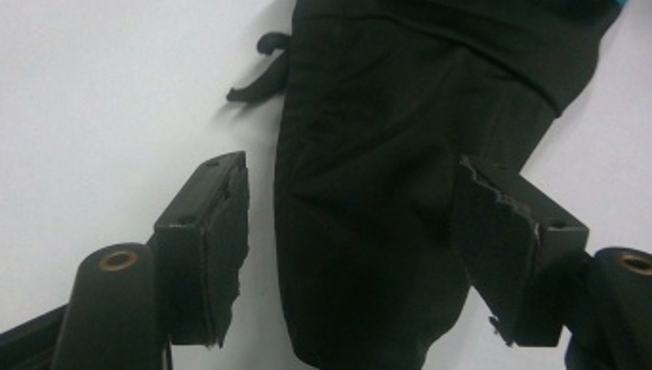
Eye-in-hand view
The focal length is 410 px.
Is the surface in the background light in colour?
Yes, it is.
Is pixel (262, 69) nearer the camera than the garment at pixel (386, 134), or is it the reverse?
garment at pixel (386, 134)
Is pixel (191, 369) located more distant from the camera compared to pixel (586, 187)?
No
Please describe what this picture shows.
The picture shows a dark fabric item lying on a pale surface, with the two black jaws of a gripper positioned on either side of it.
